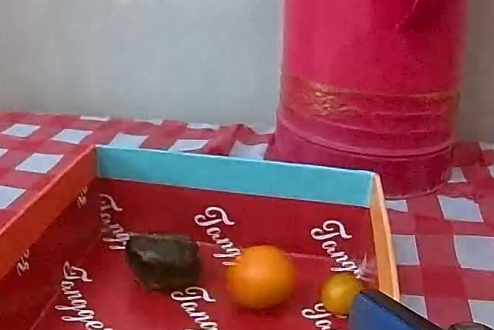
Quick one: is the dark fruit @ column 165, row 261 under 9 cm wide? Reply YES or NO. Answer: YES
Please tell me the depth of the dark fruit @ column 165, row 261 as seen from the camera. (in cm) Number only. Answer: 26.8
